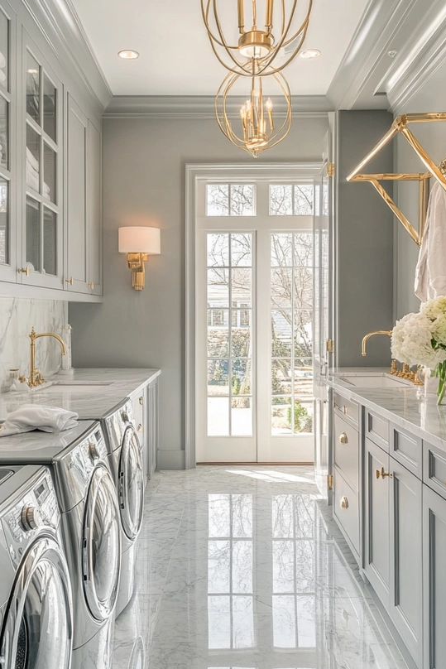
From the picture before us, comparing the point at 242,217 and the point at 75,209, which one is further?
the point at 242,217

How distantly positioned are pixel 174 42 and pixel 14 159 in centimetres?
175

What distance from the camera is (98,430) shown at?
2.15 meters

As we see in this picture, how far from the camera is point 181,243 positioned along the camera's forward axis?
4.95 meters

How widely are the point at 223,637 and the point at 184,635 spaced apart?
0.15 meters

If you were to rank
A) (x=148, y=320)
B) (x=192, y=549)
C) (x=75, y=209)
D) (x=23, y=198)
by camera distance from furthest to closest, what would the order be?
(x=148, y=320) > (x=75, y=209) > (x=192, y=549) > (x=23, y=198)

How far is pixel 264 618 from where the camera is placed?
8.09 ft

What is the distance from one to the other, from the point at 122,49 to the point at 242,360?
2.55 m

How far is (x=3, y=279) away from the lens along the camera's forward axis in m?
2.32

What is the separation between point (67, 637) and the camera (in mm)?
1388

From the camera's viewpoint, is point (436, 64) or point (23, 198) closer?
point (23, 198)

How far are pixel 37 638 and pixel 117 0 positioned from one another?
3.11 meters

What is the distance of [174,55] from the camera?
3.98 meters

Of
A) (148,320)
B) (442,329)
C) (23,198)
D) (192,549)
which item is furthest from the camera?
(148,320)

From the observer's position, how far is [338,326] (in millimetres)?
4131

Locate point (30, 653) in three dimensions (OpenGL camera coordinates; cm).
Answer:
(-38, -63, -119)

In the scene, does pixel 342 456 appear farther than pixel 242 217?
No

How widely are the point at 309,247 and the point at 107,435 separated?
11.3ft

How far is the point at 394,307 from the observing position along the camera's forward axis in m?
4.15

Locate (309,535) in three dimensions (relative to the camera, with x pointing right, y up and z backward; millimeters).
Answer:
(487, -1135, -3478)

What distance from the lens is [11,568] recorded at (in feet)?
3.59

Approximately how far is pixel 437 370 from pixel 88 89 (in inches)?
124

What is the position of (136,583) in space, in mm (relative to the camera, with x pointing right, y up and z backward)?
(-394, -1140, -2788)
